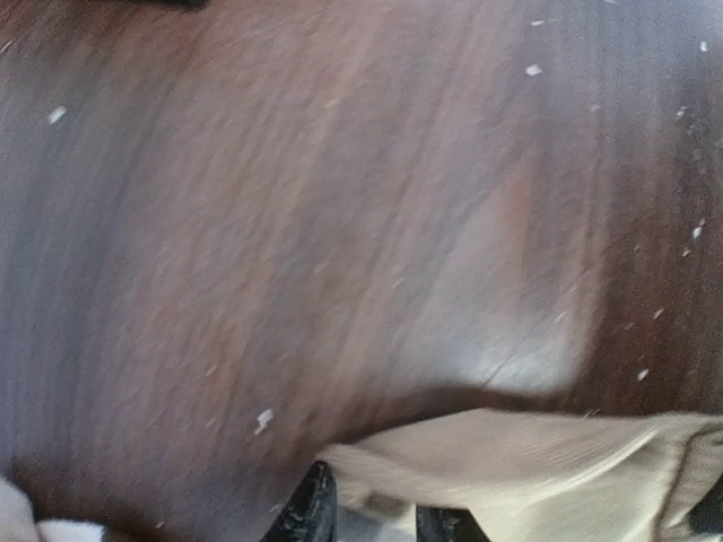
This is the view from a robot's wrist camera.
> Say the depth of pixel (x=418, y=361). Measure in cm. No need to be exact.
Somewhere near 10 cm.
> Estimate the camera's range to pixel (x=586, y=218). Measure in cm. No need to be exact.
Around 10 cm.
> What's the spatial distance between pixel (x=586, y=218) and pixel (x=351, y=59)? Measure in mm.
My estimate is 84 mm.
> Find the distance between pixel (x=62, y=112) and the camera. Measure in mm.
I'd estimate 83 mm.
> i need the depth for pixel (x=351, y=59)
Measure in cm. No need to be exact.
9 cm.
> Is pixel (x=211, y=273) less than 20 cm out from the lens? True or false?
True.
